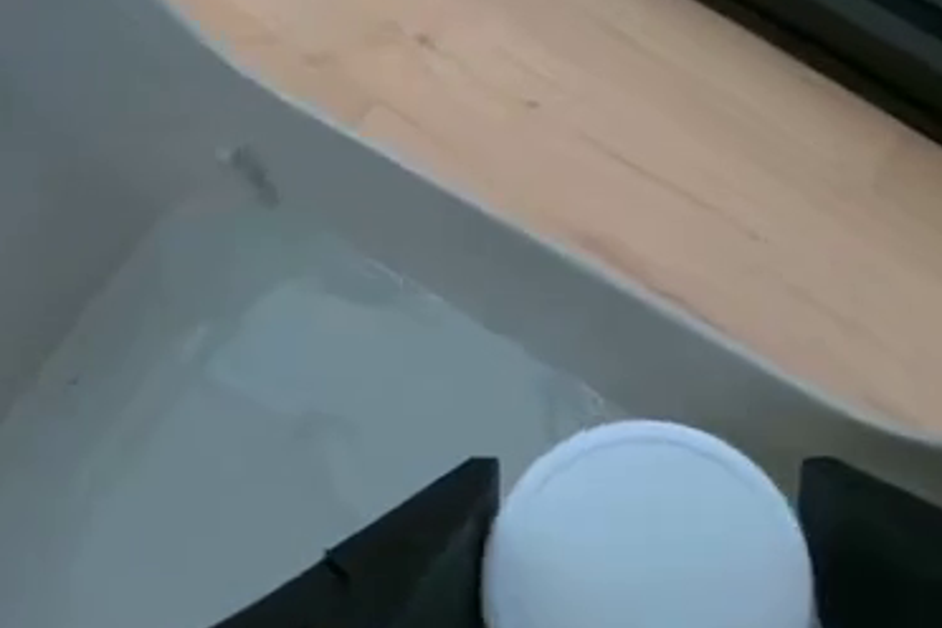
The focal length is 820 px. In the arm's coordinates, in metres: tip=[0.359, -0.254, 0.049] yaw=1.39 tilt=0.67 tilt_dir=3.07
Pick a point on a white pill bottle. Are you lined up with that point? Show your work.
White pill bottle: at (646, 586)
Going straight down, the gripper lands at: (646, 489)
Error right in the image ≈ 0.000 m
Error up in the image ≈ -0.012 m
Image right, in the arm's axes = (cos(yaw), sin(yaw)) = (cos(1.39), sin(1.39)) = (0.180, 0.984)
Image up, in the arm's axes = (-sin(yaw), cos(yaw)) = (-0.984, 0.180)
Move = error right * image right + error up * image up = 0.000 * (0.180, 0.984) + (-0.012) * (-0.984, 0.180) = (0.012, -0.002) m
New position = tip + move = (0.359, -0.254) + (0.012, -0.002) = (0.371, -0.256) m
Length of the move = sqrt(0.012^2 + (-0.002)^2) = 0.012 m
Lined up (within 0.02 m)? 0.012 < 0.02, so yes
